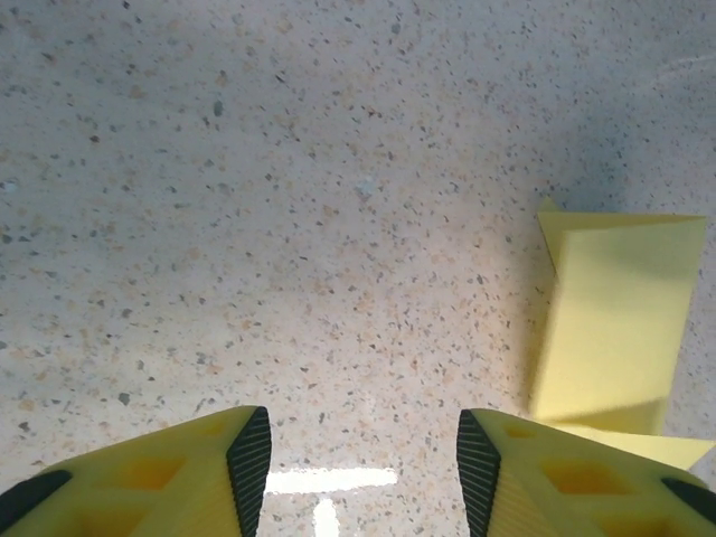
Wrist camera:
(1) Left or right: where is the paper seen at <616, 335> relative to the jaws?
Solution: right
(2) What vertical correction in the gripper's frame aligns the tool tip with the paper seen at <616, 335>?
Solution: down: 2.2 in
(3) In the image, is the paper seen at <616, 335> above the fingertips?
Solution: yes
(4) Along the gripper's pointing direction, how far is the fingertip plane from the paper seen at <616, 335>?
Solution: approximately 4.4 in
